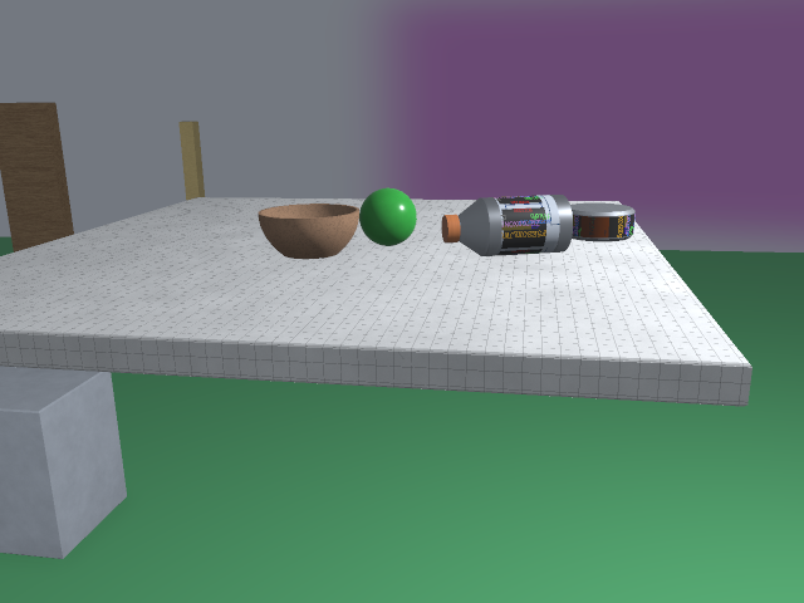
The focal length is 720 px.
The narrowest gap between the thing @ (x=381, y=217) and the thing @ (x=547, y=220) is 0.050 meters.
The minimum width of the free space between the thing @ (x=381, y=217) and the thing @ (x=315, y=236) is 0.006 meters.
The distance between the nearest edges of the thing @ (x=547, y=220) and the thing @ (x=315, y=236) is 0.092 meters.
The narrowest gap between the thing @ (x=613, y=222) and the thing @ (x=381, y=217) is 0.183 meters.
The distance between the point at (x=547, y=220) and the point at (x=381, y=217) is 0.182 meters.
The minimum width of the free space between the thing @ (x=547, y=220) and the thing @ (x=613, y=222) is 0.050 meters.
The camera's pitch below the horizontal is 16°.
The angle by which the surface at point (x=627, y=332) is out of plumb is 90°.
